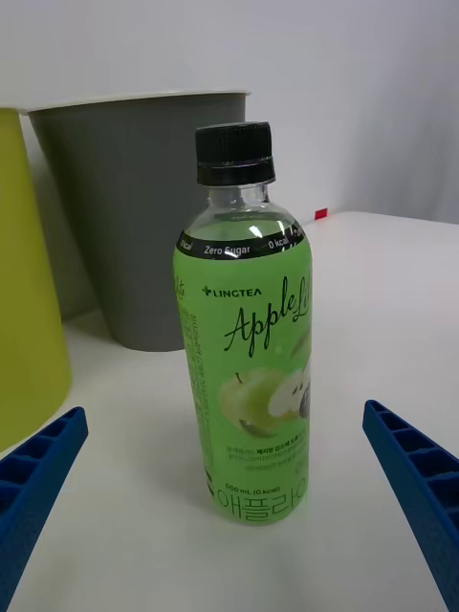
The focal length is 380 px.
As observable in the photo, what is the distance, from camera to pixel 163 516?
22.0cm

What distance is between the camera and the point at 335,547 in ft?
0.643

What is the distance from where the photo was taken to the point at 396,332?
381mm

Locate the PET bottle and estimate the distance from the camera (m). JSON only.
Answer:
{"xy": [247, 335], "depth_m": 0.156}

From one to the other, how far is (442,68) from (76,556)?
1.085m

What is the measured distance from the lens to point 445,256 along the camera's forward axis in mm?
551

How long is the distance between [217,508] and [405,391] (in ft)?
0.583

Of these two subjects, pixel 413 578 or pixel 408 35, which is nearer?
pixel 413 578

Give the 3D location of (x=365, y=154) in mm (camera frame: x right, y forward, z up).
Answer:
(287, 779, 320)

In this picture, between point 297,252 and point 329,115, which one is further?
point 329,115

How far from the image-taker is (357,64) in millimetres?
674

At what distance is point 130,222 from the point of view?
31.8cm

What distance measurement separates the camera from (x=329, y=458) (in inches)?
9.84

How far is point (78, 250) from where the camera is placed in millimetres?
375

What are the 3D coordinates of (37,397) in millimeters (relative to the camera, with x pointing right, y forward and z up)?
(-150, 294, -70)

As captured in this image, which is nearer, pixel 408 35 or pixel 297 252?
pixel 297 252

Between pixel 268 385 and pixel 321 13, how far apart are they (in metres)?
0.664

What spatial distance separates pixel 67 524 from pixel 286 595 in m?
0.131
